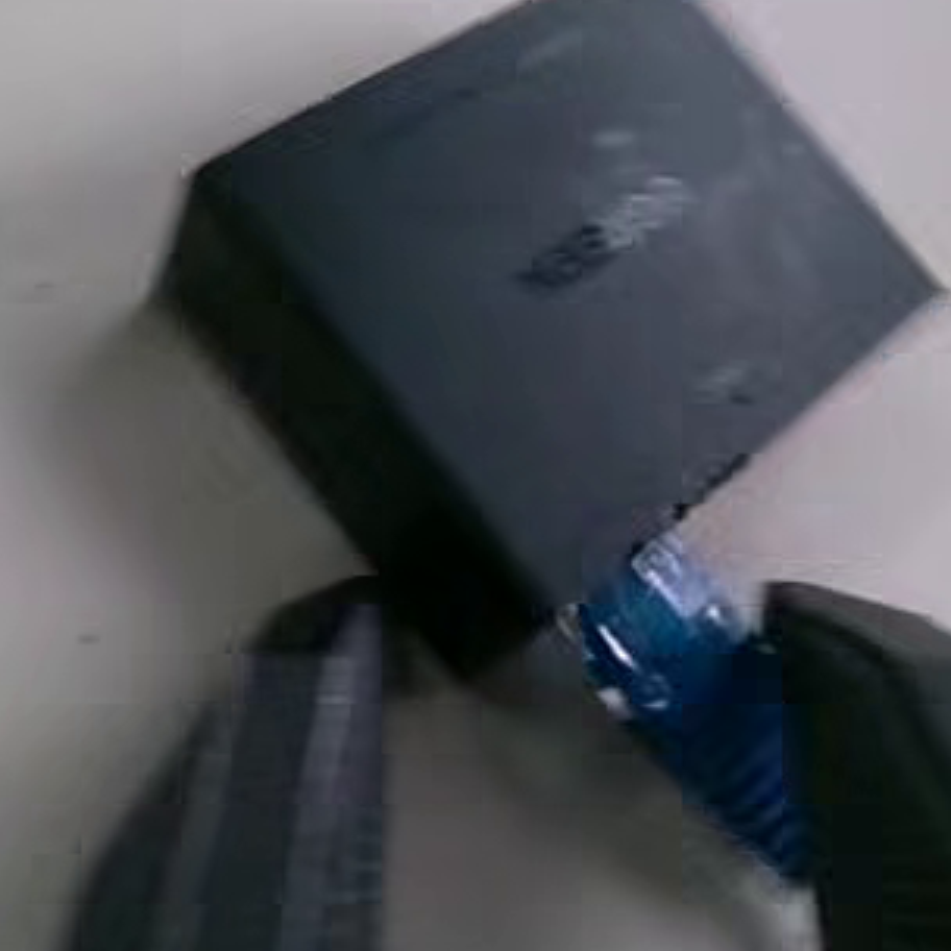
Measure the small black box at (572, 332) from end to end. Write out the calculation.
Real size ≈ 4.2 cm
Opposite edges: (362, 86), (705, 488)
Size in the image = sqrt((705 - 362)^2 + (488 - 86)^2) = 528 px
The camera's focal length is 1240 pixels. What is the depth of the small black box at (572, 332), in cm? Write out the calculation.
Distance = focal length * real size / size in the image = 1240 * 4.2 / 528 = 9.9 cm
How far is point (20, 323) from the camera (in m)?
0.105
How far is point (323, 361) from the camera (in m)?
0.094
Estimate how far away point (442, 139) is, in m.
0.100
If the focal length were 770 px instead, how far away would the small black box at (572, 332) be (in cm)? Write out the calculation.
Distance = focal length * real size / size in the image = 770 * 4.2 / 528 = 6.1 cm
